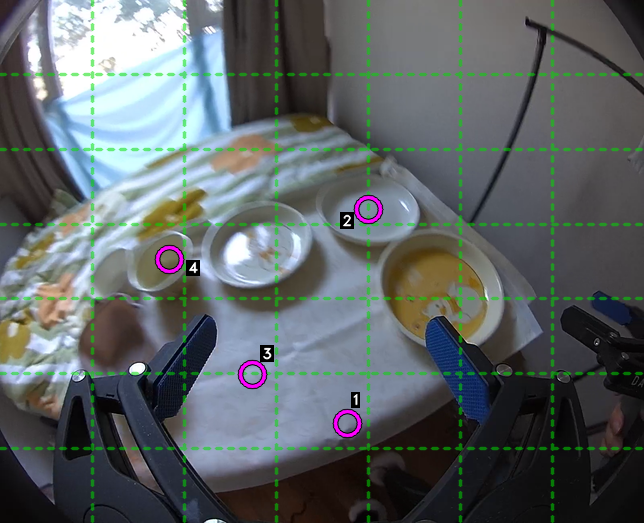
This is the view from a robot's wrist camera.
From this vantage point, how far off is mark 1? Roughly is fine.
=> 24cm
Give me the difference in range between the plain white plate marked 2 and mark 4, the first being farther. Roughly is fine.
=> 10cm
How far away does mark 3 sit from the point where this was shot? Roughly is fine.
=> 28cm
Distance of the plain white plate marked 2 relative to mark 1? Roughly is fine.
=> 37cm
